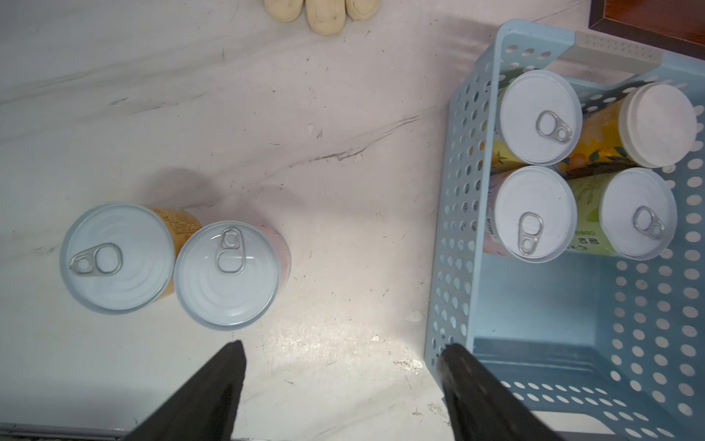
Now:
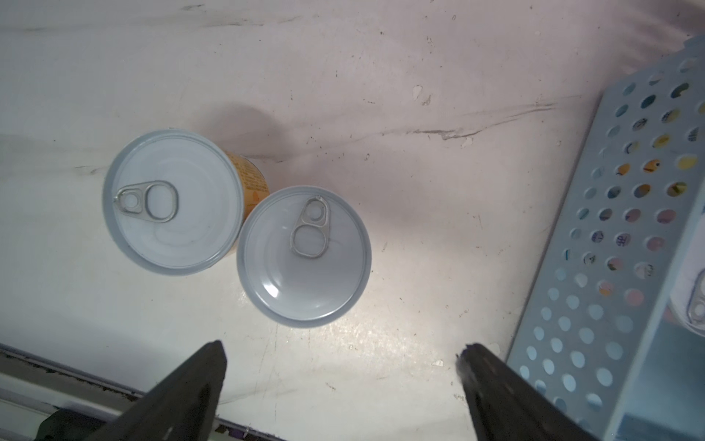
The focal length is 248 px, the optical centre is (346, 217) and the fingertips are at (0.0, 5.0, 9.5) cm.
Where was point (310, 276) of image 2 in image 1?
[236, 288]
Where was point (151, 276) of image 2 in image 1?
[111, 321]
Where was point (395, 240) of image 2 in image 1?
[318, 247]
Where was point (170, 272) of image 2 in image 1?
[124, 312]
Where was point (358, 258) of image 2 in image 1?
[271, 265]
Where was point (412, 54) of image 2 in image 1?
[300, 102]
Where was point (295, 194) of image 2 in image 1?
[214, 229]
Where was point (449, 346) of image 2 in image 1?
[380, 322]
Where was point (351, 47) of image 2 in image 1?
[252, 106]
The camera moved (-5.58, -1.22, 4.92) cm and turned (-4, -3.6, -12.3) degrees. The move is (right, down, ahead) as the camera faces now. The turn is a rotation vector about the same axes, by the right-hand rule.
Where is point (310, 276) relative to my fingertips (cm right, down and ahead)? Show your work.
Match in image 1: (236, 288)
Lens distortion: small
Without the rotation = (236, 288) rotated by (4, 3.6, 12.3) degrees = (245, 246)
Shift in x = 245 - 310 = -65 px
Pixels from centre = 245 - 346 = -101 px
Depth = (focal length · move right - pixels from centre · move ahead) / shift = (248 · (-5.58) - (-101) · 4.92) / (-65) = (-1383.84 - (-496.92)) / (-65) = -886.92 / (-65) = 13.6 cm
Right of the camera ≈ -2.0 cm
Down from the camera ≈ 3.0 cm
From the fingertips = (right, down, depth) - fingertips = (-2.0, 3.0, 13.6) - (0.0, 5.0, 9.5) = (-2.0, -2.0, 4.1) cm
Is that point where the fingertips would close? no
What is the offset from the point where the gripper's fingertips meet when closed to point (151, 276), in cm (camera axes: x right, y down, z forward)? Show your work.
Match in image 1: (111, 321)
Lens distortion: small, but non-square pixels can throw off triangulation
Depth ≈ 19.5 cm
Right of the camera ≈ -15.3 cm
Down from the camera ≈ 4.4 cm
From the fingertips = (right, down, depth) - fingertips = (-15.3, 4.4, 19.5) - (0.0, 5.0, 9.5) = (-15.3, -0.6, 10.0) cm
Is that point where the fingertips would close? no
